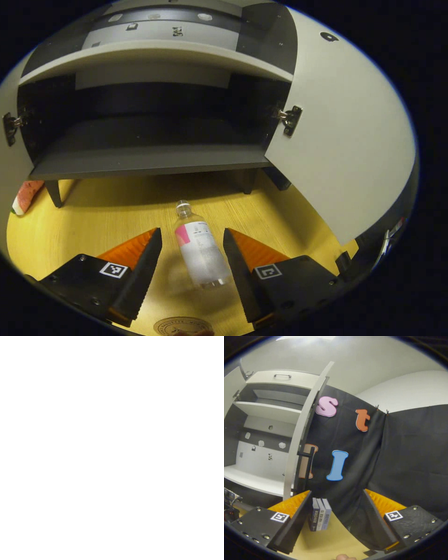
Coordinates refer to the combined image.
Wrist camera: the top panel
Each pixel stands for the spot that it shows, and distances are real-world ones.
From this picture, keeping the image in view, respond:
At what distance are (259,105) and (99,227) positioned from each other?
0.438m

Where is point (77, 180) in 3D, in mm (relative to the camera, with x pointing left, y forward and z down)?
(342, 224, 33)

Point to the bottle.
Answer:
[198,249]

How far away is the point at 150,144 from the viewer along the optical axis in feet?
0.759

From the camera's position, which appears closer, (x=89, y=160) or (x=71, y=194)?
(x=89, y=160)

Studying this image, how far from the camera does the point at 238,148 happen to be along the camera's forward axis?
0.303 meters

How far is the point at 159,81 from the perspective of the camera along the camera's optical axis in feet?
1.054

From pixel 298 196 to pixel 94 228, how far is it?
0.536 metres

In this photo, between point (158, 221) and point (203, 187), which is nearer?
point (158, 221)

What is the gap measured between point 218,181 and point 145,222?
21.5 centimetres

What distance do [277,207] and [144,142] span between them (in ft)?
1.171

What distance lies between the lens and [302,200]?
1.386ft

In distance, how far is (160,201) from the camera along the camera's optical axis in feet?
0.907

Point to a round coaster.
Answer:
(181, 327)

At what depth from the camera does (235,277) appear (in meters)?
0.085

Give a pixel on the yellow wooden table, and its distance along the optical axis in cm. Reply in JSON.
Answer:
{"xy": [105, 219], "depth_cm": 19.5}

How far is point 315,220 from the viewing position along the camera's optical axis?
362 millimetres

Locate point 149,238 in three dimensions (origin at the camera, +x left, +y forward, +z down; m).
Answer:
(0.063, 0.108, 0.073)

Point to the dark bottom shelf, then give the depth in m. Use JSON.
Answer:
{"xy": [148, 161], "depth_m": 0.195}

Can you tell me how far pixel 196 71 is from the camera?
34.4cm
